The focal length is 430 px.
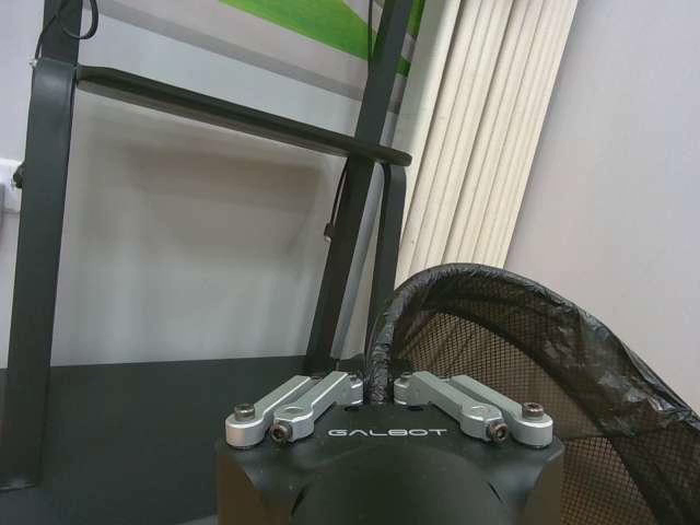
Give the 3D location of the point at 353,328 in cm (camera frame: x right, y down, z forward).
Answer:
(0.5, 14.9, 106.1)

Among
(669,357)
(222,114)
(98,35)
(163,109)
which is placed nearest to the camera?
(222,114)

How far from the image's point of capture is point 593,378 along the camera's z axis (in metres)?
0.286

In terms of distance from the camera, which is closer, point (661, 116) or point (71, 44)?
point (71, 44)

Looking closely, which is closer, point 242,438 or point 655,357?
point 242,438

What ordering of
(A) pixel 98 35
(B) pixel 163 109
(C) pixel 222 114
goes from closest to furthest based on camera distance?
(C) pixel 222 114
(B) pixel 163 109
(A) pixel 98 35

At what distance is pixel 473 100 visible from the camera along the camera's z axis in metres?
0.920

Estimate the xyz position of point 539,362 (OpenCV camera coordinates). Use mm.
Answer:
(132, 66, 301)

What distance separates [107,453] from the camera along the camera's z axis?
60.0 cm

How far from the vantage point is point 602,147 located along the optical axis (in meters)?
0.955

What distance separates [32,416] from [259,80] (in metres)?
0.665

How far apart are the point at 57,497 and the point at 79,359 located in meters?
0.359

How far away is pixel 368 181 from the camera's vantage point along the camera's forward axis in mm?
878

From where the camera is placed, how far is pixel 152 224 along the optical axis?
818mm

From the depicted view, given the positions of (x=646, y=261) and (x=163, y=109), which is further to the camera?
(x=646, y=261)

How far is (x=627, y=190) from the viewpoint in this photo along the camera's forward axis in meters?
0.905

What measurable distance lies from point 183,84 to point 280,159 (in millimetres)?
227

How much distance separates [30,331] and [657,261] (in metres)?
1.049

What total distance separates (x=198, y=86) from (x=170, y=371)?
54.1 centimetres

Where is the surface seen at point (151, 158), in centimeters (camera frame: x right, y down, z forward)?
(-36.6, -20.1, 78.3)

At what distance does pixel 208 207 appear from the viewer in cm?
86.0

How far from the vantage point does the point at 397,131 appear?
3.121 feet

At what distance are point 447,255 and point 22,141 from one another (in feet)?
2.766
